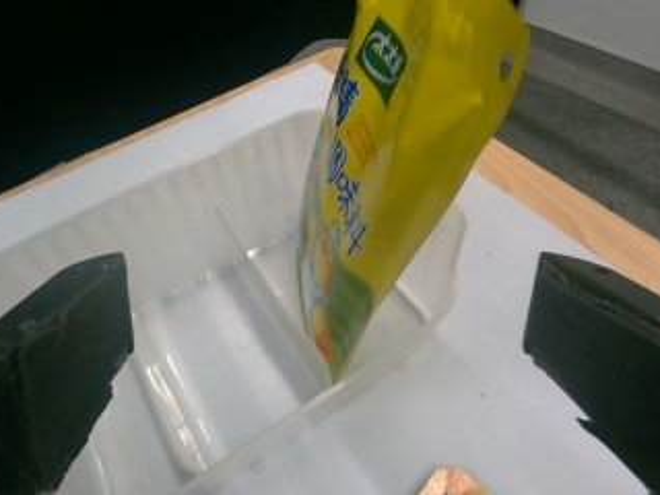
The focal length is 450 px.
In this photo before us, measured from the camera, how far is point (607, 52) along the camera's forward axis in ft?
4.844

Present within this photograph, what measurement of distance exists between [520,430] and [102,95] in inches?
48.90

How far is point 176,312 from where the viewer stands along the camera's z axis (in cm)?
29.8

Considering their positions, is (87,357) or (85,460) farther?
(85,460)

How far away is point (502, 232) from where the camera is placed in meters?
0.331

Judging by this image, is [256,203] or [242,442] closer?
[242,442]

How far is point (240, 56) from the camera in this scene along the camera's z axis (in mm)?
1336

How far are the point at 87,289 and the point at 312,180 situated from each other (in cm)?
17.7

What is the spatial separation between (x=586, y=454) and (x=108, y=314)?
25.3cm

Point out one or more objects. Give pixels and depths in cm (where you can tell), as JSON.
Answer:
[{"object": "clear plastic container", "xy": [194, 310]}, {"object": "yellow spouted pouch", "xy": [401, 176], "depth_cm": 14.3}]

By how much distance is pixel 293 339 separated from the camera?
282 mm

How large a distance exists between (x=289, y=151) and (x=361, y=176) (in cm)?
12.6

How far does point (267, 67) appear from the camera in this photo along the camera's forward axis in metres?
1.432

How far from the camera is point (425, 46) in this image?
13.8cm

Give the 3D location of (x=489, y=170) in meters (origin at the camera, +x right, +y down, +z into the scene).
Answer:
(0.136, -0.067, 0.398)

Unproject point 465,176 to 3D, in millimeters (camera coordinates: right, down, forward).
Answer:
(35, -19, 122)

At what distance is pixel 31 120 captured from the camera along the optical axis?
1.062m

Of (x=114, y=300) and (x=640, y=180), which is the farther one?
(x=640, y=180)
